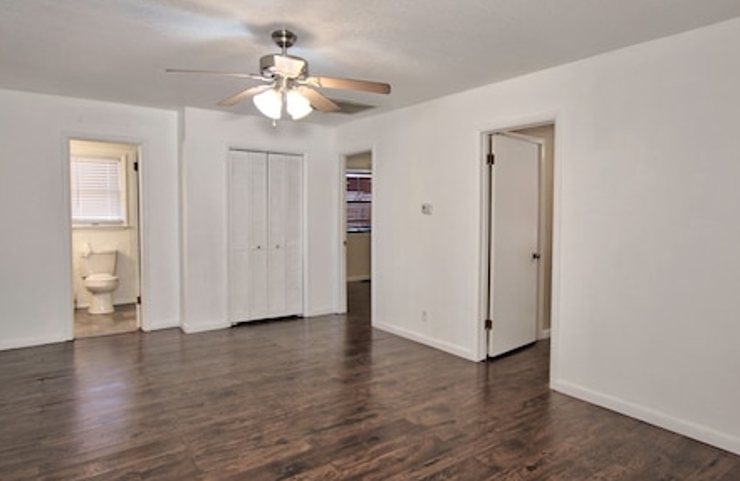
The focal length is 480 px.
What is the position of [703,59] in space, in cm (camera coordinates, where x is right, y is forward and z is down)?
(195, 263, -105)

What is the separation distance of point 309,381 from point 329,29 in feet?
8.52

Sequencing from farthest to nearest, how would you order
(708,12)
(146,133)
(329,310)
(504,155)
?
(329,310), (146,133), (504,155), (708,12)

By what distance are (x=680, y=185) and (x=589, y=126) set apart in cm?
75

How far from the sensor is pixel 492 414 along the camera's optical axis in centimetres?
319

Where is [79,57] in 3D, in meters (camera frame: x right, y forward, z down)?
(-2.05, 3.59, -1.31)

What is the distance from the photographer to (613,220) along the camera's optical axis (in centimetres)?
315

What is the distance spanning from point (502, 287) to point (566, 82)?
1.87 m

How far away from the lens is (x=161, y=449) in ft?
9.39

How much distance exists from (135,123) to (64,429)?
10.8 ft

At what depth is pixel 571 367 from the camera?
136 inches

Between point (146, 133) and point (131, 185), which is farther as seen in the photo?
point (131, 185)

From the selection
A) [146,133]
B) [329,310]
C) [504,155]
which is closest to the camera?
[504,155]

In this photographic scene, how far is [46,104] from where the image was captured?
492 cm

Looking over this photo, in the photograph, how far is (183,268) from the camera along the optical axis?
5455 millimetres

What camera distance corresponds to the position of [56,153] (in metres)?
4.99

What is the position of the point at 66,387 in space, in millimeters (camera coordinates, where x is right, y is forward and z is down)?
(-2265, 3853, 1108)

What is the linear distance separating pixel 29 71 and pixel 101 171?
2779 millimetres

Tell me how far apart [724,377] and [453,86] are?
2.89 m

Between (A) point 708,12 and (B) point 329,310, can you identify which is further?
(B) point 329,310

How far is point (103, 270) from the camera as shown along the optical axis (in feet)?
21.3

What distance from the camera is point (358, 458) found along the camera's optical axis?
269 cm

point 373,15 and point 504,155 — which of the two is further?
point 504,155
